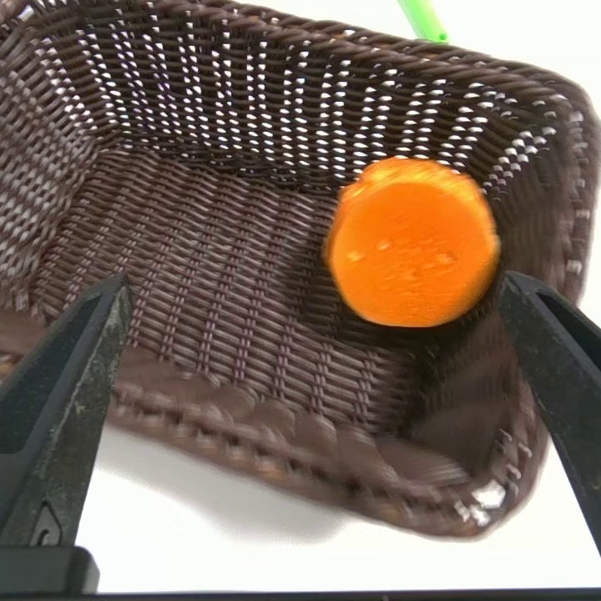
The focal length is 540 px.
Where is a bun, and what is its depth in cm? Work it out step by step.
Location: (411, 241)
Opposite edges: (328, 237), (500, 250)
Span in pixels = √((500 - 328)² + (250 - 237)²) = 172 px
Real span ≈ 7.8 cm
Depth = focal length × real span / span in pixels = 540 × 7.8 / 172 = 24.5 cm
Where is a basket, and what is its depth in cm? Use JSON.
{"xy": [208, 126], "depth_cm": 31.7}
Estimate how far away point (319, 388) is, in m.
0.288
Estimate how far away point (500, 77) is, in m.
0.240
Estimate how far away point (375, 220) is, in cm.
24.6
